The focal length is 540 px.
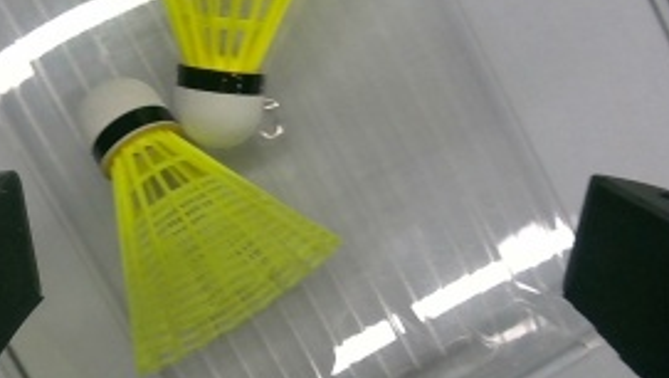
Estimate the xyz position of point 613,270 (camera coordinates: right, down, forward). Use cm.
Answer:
(4.3, 1.3, 8.8)

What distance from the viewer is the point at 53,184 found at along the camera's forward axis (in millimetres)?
168

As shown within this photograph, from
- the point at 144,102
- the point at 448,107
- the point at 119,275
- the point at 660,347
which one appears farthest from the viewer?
the point at 448,107

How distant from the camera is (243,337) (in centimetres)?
17.9

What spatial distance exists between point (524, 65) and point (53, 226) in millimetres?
170

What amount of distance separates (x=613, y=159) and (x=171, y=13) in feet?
0.521

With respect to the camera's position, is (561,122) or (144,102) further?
(561,122)

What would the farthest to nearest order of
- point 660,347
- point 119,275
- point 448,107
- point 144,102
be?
point 448,107 > point 119,275 > point 144,102 > point 660,347

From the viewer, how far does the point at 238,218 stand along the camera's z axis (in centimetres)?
15.2

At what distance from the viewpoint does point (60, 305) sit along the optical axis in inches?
6.62

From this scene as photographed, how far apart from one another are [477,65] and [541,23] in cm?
2.7

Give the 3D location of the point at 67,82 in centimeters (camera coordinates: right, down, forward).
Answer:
(-8.7, -3.5, 16.9)

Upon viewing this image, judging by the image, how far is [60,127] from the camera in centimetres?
16.9

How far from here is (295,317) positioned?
0.182 metres

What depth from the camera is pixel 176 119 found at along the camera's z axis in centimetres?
15.3

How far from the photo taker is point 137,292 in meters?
0.142

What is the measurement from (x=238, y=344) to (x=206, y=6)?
0.108 m

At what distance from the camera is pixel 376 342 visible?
18.7 cm

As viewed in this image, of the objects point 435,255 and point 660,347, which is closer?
point 660,347

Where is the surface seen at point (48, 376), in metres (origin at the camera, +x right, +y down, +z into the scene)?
(-0.096, 0.063, 0.167)

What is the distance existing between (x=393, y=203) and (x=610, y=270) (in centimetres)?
10.3

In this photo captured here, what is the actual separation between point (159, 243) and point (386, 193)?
81 mm

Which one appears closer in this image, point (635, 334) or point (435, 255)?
point (635, 334)
